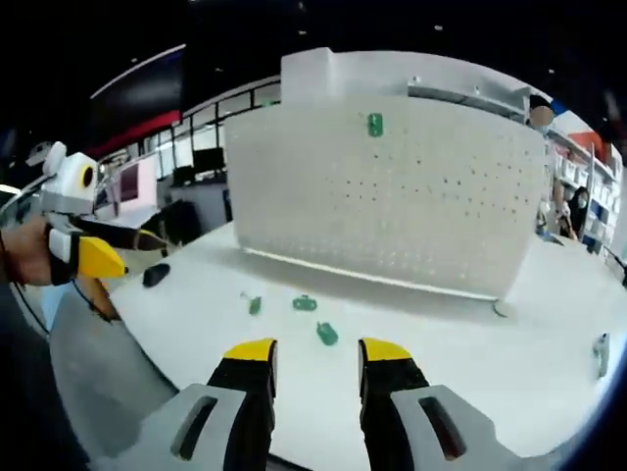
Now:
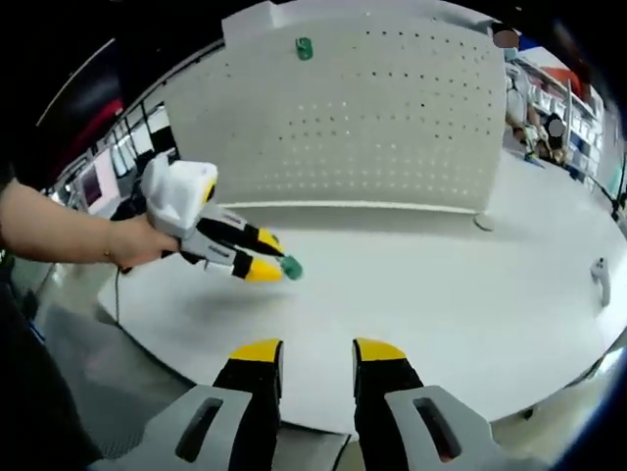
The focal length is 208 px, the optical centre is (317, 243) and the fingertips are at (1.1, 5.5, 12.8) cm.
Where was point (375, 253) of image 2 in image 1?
[395, 330]
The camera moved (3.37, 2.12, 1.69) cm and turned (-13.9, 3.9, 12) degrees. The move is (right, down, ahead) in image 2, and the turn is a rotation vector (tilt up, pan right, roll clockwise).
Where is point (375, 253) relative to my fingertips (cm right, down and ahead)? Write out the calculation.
Same point in image 1: (395, 330)
Lens distortion: too large to triangulate
Estimated depth ≈ 30.8 cm
Right of the camera ≈ 8.9 cm
Down from the camera ≈ 1.6 cm
Offset = (right, down, depth) - fingertips = (8.9, 1.6, 30.8) - (1.1, 5.5, 12.8) = (7.8, -3.9, 18.0) cm
Between the fingers? no
